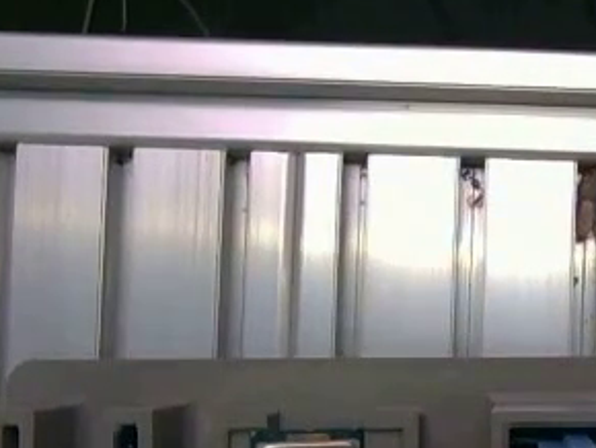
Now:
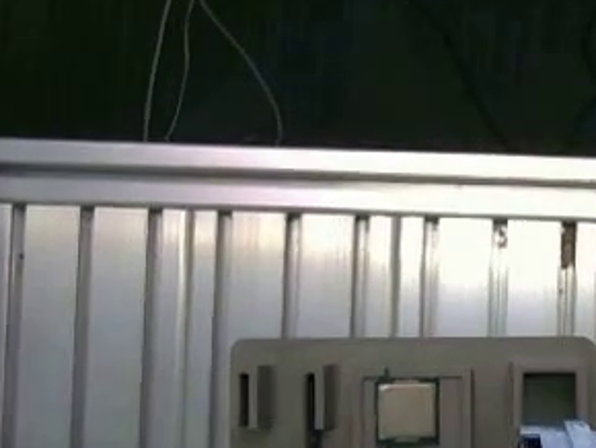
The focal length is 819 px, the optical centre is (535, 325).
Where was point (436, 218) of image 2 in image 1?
[364, 157]
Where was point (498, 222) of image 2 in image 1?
[469, 164]
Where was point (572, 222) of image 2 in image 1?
[594, 163]
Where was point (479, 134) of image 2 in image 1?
hidden
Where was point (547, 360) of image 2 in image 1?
[554, 405]
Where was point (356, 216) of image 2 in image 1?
[228, 153]
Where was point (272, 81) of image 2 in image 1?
hidden
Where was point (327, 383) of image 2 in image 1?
[162, 441]
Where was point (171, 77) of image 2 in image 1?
hidden
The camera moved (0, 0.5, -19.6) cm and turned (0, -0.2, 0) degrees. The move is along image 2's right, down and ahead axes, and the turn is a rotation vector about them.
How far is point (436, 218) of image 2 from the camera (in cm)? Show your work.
Match in image 1: (364, 157)
Lens distortion: small
Corrected for the turn = (364, 157) rotated by (0, 0.2, 0) degrees = (367, 157)
Shift in x = 367 - 436 = -69 px
Pixels from centre = 367 - 535 = -168 px
Depth = (focal length * move right - pixels from centre * move ahead) / shift = (819 * 0 - (-168) * (-19.6)) / (-69) = (0 - 3292.8) / (-69) = -3292.8 / (-69) = 47.7 cm
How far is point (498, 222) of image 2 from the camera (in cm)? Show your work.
Match in image 1: (469, 164)
Lens distortion: small
Corrected for the turn = (469, 164) rotated by (0, 0.2, 0) degrees = (472, 164)
Shift in y = 164 - 222 = -58 px
Pixels from centre = 164 - 325 = -161 px
Depth = (focal length * move down - pixels from centre * move ahead) / shift = (819 * 0.5 - (-161) * (-19.6)) / (-58) = (409.5 - 3155.6) / (-58) = -2746.1 / (-58) = 47.3 cm
